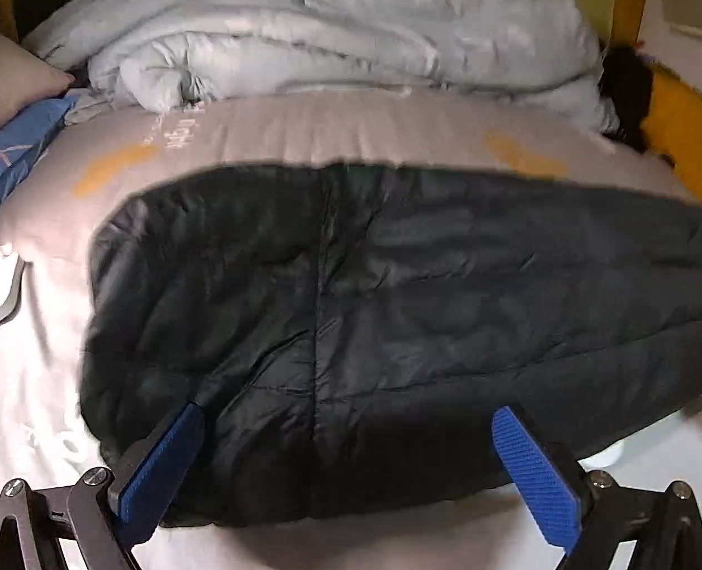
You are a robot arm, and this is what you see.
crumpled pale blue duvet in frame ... Y
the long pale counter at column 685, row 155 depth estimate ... no long pale counter in view
